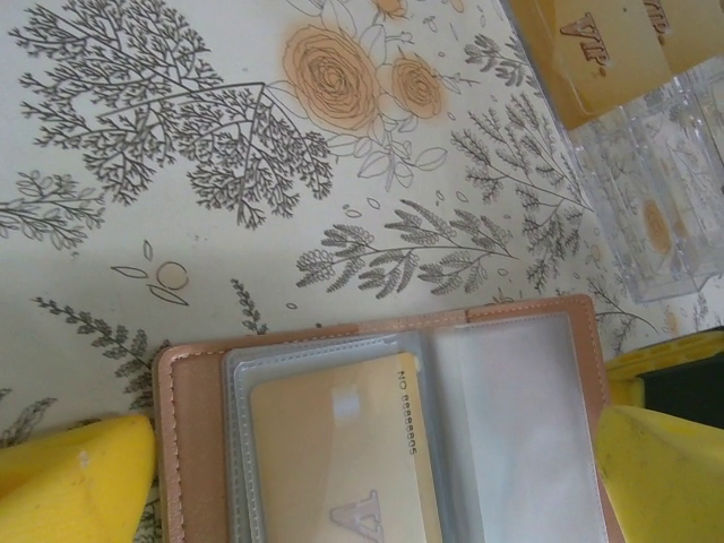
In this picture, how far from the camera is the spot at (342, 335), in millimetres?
133 millimetres
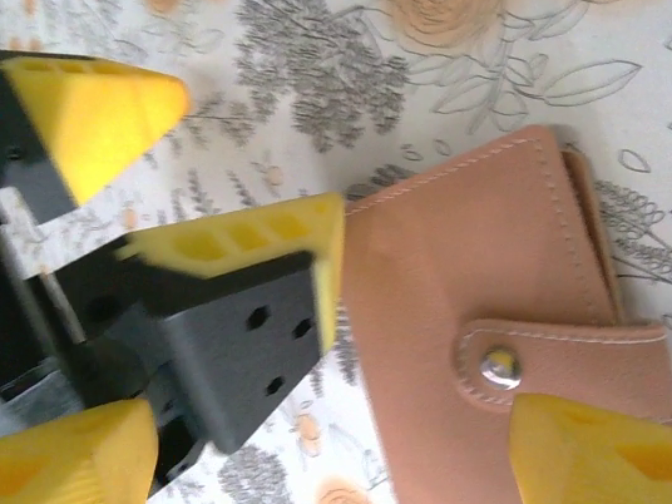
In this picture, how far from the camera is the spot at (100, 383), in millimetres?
98 millimetres
